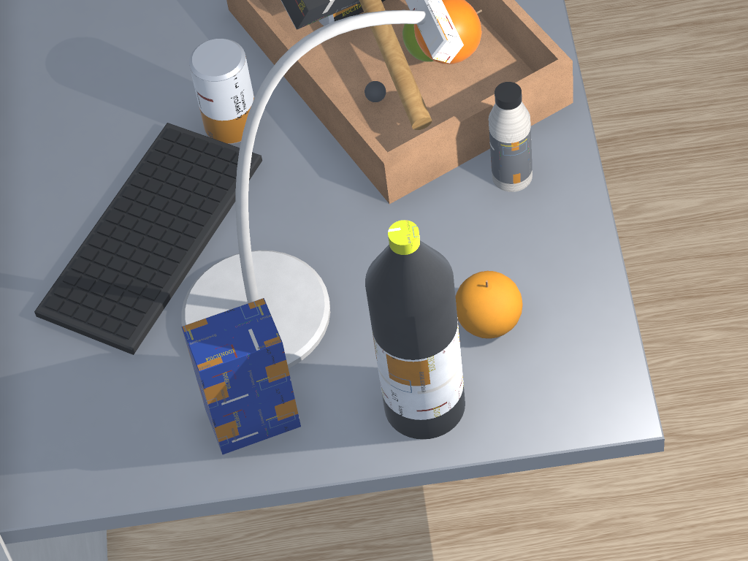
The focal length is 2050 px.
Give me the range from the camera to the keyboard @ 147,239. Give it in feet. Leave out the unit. 7.7
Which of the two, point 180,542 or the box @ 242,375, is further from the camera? point 180,542
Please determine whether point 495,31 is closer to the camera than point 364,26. No
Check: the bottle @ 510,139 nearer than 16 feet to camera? Yes
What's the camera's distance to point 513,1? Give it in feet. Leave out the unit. 8.0
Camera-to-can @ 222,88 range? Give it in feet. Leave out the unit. 7.8
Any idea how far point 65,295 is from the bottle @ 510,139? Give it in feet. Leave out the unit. 1.7
